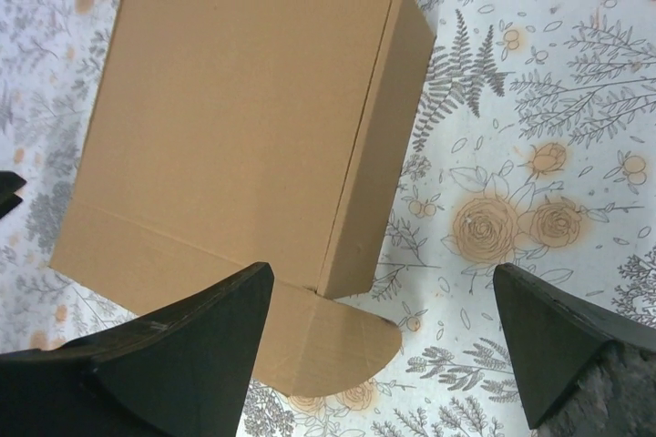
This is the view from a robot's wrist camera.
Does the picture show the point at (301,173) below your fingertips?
No.

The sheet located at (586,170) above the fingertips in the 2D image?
Yes.

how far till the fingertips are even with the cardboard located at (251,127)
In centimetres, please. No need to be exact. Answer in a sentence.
The gripper's remaining advance to be level with the cardboard is 12cm.

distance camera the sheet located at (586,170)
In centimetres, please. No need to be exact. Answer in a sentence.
The estimated depth of the sheet from the camera is 23cm.

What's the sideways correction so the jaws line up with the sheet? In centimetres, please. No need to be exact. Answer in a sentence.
Compared with the fingertips, the sheet sits off to the side by 12cm right.

